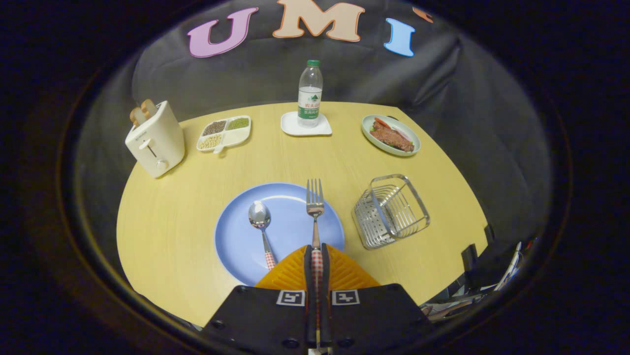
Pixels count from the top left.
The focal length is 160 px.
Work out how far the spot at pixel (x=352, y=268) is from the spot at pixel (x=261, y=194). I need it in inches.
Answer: Around 8.8 in.
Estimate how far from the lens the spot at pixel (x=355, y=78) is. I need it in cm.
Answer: Around 56.0 cm.
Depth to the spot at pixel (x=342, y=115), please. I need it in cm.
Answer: Around 52.6 cm.
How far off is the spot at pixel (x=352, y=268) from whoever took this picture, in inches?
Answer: Around 3.8 in.
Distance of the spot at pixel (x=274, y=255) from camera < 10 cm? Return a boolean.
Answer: False
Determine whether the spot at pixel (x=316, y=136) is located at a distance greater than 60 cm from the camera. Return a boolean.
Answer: False
